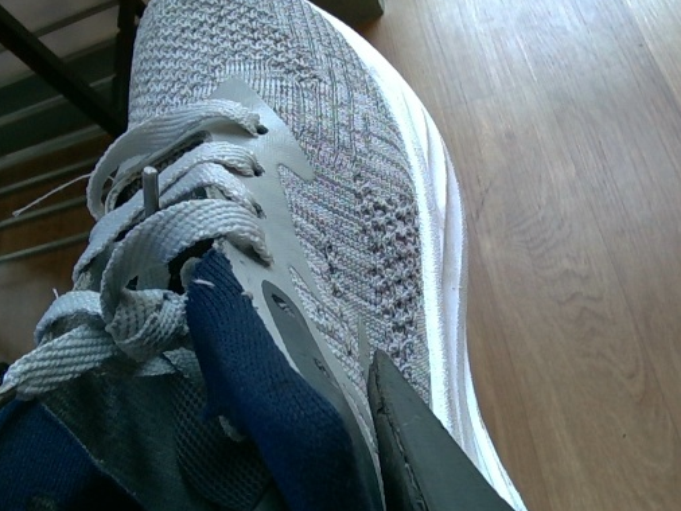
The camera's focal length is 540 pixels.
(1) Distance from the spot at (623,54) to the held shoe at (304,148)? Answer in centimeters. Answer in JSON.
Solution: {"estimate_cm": 61.3}
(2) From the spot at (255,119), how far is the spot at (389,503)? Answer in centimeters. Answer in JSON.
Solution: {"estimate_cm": 8.7}
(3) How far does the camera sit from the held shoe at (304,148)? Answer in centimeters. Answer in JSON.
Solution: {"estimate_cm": 12.7}
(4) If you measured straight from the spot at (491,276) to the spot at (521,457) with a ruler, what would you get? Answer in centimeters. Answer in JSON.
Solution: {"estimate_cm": 17.9}
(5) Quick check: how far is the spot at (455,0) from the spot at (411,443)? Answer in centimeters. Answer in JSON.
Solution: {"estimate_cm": 73.3}
